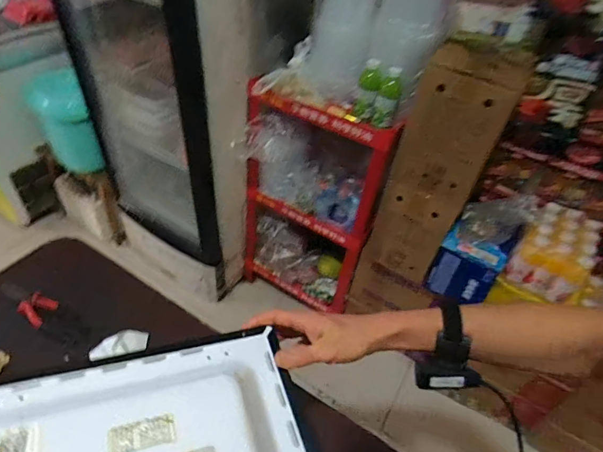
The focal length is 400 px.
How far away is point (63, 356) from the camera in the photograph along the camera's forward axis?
0.715 m

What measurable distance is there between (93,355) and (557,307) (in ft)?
2.311

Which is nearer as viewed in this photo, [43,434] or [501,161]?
[43,434]

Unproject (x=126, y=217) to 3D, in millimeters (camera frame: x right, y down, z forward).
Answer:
(-750, -35, 1678)

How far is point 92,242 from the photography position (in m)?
1.968

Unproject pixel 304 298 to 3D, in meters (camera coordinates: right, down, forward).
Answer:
(0.009, 0.292, 1.623)

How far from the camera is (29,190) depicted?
70.86 inches

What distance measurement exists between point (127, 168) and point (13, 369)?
100.0 centimetres

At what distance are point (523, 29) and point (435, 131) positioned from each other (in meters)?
0.401

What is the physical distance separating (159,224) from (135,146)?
0.330 metres

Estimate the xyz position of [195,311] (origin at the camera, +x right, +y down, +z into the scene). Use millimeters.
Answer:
(-475, 385, 1774)

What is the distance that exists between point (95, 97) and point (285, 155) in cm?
76.2

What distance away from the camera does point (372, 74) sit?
3.411ft

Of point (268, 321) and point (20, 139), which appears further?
point (20, 139)

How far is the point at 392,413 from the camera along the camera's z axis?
137.8 cm

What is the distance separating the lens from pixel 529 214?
1.111 metres

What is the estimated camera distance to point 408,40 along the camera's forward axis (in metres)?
1.058

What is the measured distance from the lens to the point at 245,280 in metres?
1.698

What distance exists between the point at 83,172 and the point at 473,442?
5.871 ft

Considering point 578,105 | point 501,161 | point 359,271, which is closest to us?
point 578,105

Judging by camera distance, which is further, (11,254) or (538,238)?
(11,254)

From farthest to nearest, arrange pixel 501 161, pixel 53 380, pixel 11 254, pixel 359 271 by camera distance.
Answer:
pixel 11 254 > pixel 359 271 > pixel 501 161 > pixel 53 380

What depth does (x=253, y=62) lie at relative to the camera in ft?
3.801
